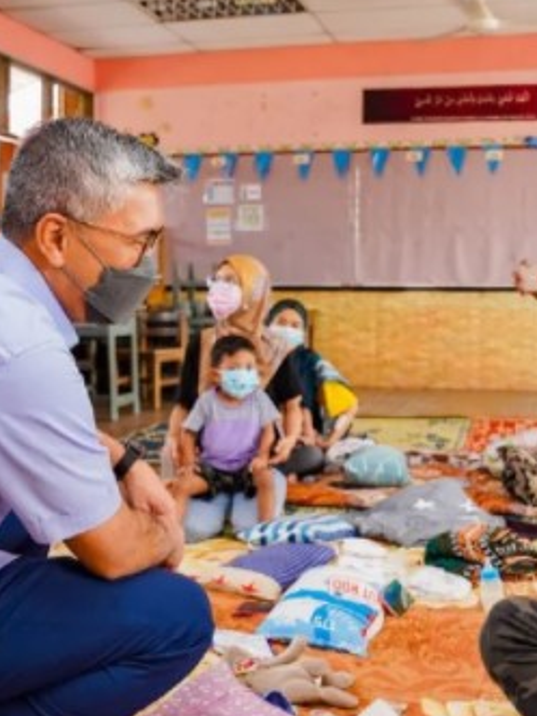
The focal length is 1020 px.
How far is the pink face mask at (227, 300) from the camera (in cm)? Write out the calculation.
Edges: (220, 279), (220, 321)
Real span ≈ 17.0 cm
Apparent span = 321 - 279 = 42 px
Depth = focal length * real span / apparent span = 1020 * 17.0 / 42 = 412.9 cm
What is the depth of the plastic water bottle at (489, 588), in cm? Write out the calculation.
Edges: (485, 558), (485, 612)
Real span ≈ 16.3 cm
Apparent span = 612 - 558 = 54 px
Depth = focal length * real span / apparent span = 1020 * 16.3 / 54 = 307.9 cm
